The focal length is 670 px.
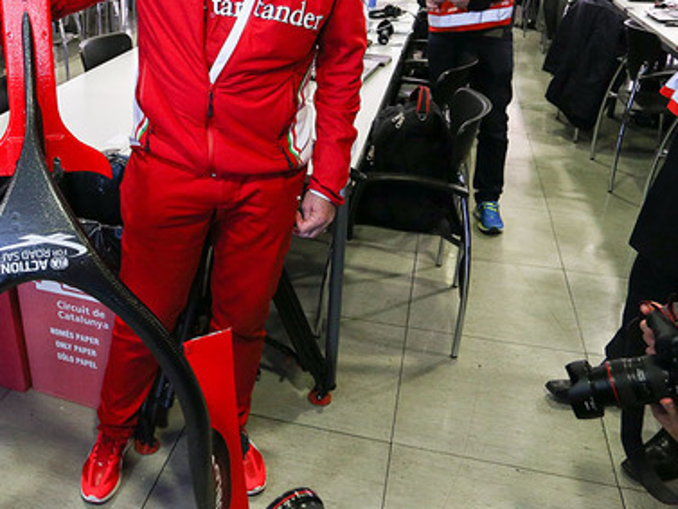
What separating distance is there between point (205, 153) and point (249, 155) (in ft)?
0.30

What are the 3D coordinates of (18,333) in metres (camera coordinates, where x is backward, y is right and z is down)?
(-1.93, -0.97, 0.25)

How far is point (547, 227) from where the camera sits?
3554mm

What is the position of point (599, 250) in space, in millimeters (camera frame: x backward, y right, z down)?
(-3368, 1139, -35)

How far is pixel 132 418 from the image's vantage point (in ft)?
5.68

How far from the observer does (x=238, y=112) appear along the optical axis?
1.35m

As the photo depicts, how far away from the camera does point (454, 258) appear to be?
10.5ft

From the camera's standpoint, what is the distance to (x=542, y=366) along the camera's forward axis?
8.27ft

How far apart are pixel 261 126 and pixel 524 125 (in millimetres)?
3987

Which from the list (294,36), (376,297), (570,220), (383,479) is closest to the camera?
(294,36)

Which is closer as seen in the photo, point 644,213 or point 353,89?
point 353,89

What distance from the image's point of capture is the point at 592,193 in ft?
13.2

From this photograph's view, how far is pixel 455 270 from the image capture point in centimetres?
301

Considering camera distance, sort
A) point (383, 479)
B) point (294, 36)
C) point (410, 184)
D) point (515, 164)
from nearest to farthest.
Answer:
point (294, 36) < point (383, 479) < point (410, 184) < point (515, 164)

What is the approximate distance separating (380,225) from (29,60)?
150 centimetres

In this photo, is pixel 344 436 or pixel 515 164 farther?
pixel 515 164

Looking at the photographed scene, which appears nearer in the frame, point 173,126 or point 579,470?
point 173,126

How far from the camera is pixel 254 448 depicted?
1896mm

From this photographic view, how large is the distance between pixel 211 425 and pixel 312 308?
1.25m

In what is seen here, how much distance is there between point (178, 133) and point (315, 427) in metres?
1.09

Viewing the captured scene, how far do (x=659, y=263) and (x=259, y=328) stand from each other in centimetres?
105

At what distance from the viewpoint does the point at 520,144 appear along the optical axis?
184 inches

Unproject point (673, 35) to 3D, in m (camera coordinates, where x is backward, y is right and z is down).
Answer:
(-4.12, 1.82, -1.25)
